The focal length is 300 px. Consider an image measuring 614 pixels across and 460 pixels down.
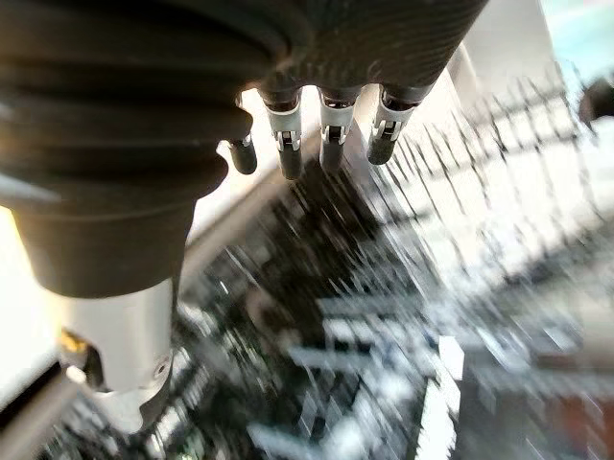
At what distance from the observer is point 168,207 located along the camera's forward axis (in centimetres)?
7.2

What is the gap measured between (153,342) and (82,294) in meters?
0.045

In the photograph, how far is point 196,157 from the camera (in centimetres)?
6.7

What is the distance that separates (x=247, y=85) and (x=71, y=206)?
45 millimetres

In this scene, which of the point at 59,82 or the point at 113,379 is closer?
the point at 59,82

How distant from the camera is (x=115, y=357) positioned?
11.6cm

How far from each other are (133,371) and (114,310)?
0.047 metres

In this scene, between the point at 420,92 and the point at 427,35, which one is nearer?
the point at 427,35

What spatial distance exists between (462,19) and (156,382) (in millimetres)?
176

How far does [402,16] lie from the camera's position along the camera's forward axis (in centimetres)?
6.8

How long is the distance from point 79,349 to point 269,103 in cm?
11.9

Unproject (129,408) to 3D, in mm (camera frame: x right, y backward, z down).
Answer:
(-82, -154, 83)

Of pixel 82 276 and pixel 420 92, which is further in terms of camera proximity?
pixel 420 92

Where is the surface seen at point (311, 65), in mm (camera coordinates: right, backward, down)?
(5, -81, -48)

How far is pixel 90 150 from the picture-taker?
57 millimetres

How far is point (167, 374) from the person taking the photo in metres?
0.158

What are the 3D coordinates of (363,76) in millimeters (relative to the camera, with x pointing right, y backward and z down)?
(20, -87, -48)

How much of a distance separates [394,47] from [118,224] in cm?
8.2

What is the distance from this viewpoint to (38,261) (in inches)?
2.78

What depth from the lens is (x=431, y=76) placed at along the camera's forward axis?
0.088 metres

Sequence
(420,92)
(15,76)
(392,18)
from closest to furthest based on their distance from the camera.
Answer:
(15,76) < (392,18) < (420,92)

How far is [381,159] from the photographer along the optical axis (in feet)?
0.568

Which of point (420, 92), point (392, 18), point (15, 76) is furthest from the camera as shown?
point (420, 92)
